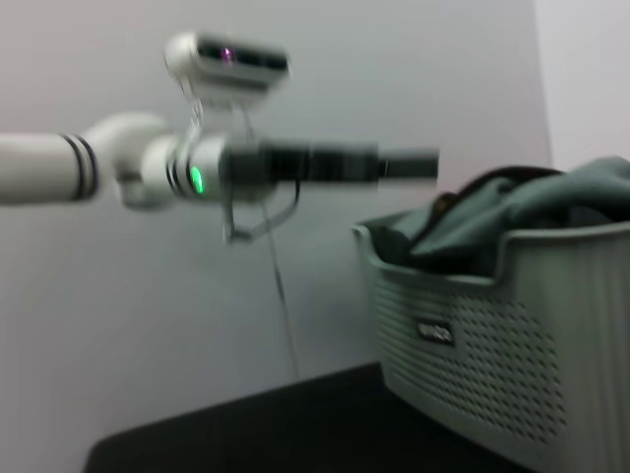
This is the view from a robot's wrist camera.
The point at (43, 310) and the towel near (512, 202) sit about 0.517 metres from each other.
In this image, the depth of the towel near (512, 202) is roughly 0.459 metres.
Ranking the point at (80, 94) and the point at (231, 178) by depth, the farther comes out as the point at (80, 94).
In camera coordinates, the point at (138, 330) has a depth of 0.696 metres.
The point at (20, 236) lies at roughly 0.661 metres from the camera.
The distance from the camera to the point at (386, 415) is 0.595 metres.
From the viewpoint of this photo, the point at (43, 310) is 0.674 metres away.
